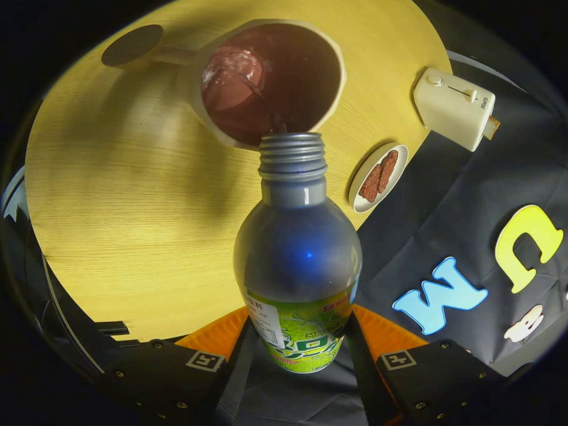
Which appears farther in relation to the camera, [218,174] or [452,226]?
[452,226]

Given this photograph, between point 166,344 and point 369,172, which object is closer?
point 166,344

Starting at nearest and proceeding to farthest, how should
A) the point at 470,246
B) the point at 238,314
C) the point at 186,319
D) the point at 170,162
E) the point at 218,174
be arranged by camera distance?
the point at 238,314 < the point at 170,162 < the point at 218,174 < the point at 186,319 < the point at 470,246

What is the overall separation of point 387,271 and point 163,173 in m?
0.75

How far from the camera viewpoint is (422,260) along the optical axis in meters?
0.57

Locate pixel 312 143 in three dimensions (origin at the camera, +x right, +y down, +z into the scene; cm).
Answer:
(1.1, -3.1, 7.5)

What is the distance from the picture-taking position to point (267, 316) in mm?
88

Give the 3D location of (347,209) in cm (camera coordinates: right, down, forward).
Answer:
(14.7, -1.1, 46.4)

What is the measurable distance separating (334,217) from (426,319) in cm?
81.7

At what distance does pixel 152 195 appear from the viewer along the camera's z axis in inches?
7.61

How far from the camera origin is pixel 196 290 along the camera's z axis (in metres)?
0.33

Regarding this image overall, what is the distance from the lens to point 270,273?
77 mm

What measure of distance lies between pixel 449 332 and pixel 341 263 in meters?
0.88

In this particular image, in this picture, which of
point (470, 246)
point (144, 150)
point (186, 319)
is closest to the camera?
point (144, 150)

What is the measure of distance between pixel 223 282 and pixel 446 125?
2.012ft

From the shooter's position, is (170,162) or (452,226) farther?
(452,226)

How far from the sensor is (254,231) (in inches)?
3.30

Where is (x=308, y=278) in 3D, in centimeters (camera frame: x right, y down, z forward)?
(0.9, 2.9, 7.5)

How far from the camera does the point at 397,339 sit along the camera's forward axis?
7.7cm

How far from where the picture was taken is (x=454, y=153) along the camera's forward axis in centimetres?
48.7

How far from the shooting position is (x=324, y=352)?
10.5 centimetres

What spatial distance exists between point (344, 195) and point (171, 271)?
36.1 centimetres

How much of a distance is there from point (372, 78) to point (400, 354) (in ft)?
1.26
